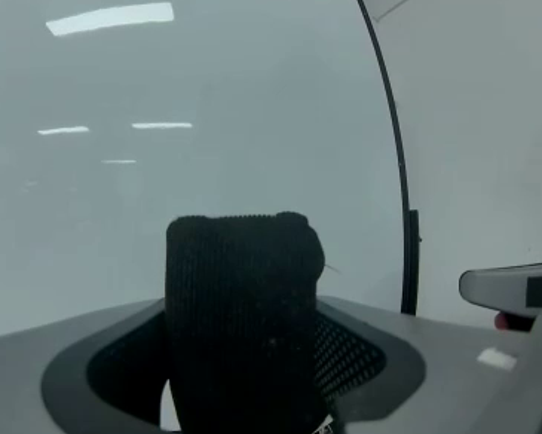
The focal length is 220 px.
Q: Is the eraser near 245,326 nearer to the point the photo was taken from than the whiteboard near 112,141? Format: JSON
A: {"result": true}
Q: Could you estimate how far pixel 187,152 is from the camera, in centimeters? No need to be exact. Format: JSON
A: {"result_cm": 25}
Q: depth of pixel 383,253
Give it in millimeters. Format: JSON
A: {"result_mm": 388}
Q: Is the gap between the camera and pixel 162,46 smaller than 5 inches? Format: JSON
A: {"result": false}
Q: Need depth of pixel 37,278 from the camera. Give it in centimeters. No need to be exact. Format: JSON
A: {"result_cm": 17}
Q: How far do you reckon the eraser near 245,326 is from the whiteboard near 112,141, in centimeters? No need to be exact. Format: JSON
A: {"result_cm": 25}
